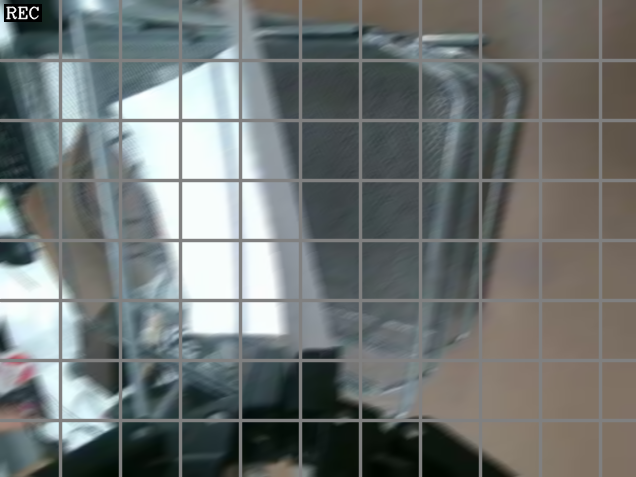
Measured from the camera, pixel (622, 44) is 0.304 m away.
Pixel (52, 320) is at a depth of 0.862 m.
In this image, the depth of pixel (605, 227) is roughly 0.347 m.
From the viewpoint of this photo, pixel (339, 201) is 0.284 m away.
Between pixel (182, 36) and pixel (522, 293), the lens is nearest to pixel (182, 36).
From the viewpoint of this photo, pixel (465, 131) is 0.239 m away.
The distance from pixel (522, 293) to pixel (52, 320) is 0.890 m.
